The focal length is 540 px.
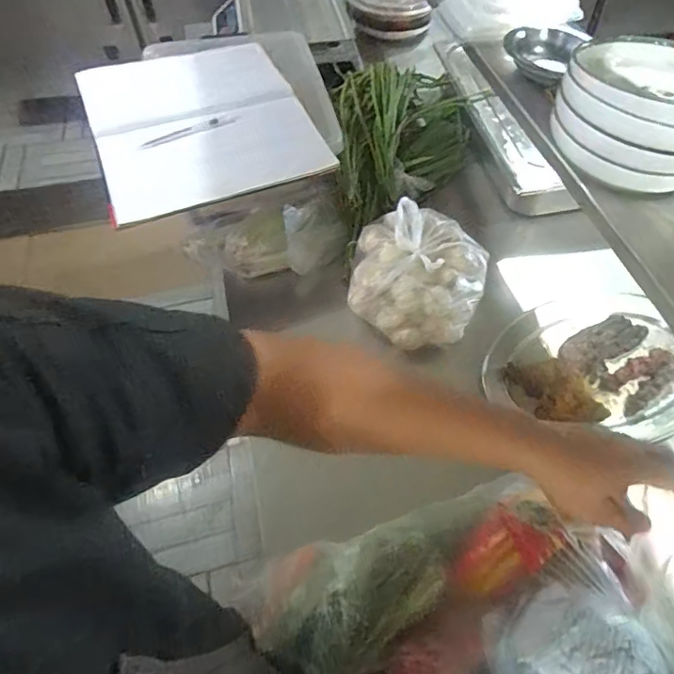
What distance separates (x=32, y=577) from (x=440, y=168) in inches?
38.50

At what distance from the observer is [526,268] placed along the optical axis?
946 mm

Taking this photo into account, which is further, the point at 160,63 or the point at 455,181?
the point at 455,181

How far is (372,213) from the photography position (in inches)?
37.34

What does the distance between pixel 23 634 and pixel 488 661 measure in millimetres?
363

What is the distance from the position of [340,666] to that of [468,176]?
0.86m

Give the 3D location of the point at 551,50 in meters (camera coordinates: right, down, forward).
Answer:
(0.310, -0.417, 0.705)

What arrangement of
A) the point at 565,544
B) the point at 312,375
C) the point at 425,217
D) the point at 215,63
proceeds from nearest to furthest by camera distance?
the point at 312,375 < the point at 565,544 < the point at 425,217 < the point at 215,63

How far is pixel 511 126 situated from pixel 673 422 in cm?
62.3

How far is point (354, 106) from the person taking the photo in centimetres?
99.0

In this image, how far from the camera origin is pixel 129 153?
83.9cm

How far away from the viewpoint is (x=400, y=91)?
100.0 centimetres

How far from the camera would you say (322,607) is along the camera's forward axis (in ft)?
1.70

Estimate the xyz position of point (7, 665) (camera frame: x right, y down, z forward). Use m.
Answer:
(-0.104, 0.104, 0.207)

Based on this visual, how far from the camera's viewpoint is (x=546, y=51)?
70.6cm

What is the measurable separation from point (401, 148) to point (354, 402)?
0.71 m

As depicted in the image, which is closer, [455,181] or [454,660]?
[454,660]

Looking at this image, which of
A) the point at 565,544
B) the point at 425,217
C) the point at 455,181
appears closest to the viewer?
the point at 565,544

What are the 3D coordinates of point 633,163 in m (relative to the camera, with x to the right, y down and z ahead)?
(0.347, -0.204, 0.569)

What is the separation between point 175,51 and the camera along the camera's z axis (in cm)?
99.2

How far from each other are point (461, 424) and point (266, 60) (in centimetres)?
79.8

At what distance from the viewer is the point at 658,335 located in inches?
32.40

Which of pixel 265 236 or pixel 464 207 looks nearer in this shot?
pixel 265 236
